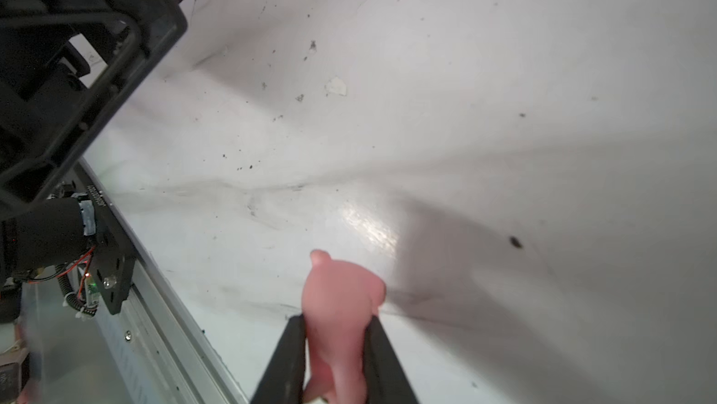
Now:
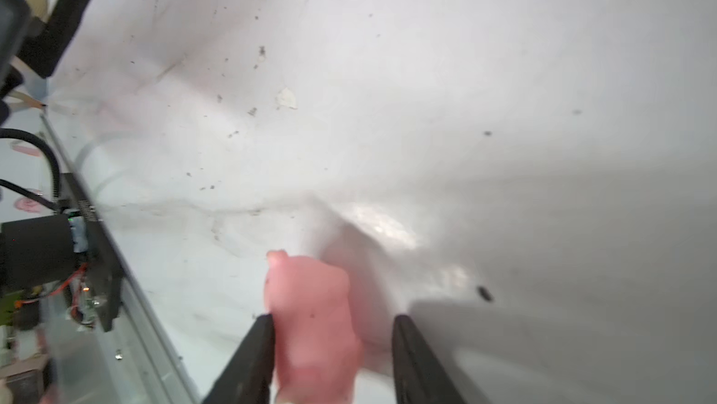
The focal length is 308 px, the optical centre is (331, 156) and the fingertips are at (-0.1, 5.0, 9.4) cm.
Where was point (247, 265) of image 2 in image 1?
[285, 236]
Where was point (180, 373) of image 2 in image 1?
[200, 348]
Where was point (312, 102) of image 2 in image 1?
[361, 90]
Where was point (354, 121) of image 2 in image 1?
[402, 106]
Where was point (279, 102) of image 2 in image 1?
[329, 89]
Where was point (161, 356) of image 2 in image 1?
[177, 333]
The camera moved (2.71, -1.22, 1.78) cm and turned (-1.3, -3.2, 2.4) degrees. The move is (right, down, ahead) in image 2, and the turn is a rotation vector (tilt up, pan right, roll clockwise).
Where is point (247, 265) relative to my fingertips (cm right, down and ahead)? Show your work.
In image 1: (285, 236)
Lens distortion: small
Corrected for the turn = (285, 236) rotated by (1.3, 3.2, -2.4) degrees = (306, 230)
Shift in x = 306 - 247 = 59 px
Pixels from centre = 306 - 331 = -25 px
Depth = (focal length * move right - pixels from centre * move ahead) / shift = (308 * 2.71 - (-25) * 1.78) / 59 = (834.68 - (-44.5)) / 59 = 879.18 / 59 = 14.9 cm
Right of the camera ≈ -4.1 cm
Down from the camera ≈ 5.0 cm
Offset = (right, down, depth) - fingertips = (-4.1, 5.0, 14.9) - (-0.1, 5.0, 9.4) = (-4.0, 0.0, 5.5) cm
Between the fingers? no
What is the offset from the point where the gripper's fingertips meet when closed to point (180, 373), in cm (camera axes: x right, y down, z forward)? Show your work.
In image 1: (200, 348)
Lens distortion: small
Corrected for the turn = (200, 348) rotated by (1.3, 3.2, -2.4) degrees = (229, 339)
Shift in x = 229 - 180 = 49 px
Pixels from centre = 229 - 331 = -102 px
Depth = (focal length * move right - pixels from centre * move ahead) / shift = (308 * 2.71 - (-102) * 1.78) / 49 = (834.68 - (-181.56)) / 49 = 1016.24 / 49 = 20.7 cm
Right of the camera ≈ -10.2 cm
Down from the camera ≈ 13.7 cm
Offset = (right, down, depth) - fingertips = (-10.2, 13.7, 20.7) - (-0.1, 5.0, 9.4) = (-10.1, 8.7, 11.3) cm
Between the fingers? no
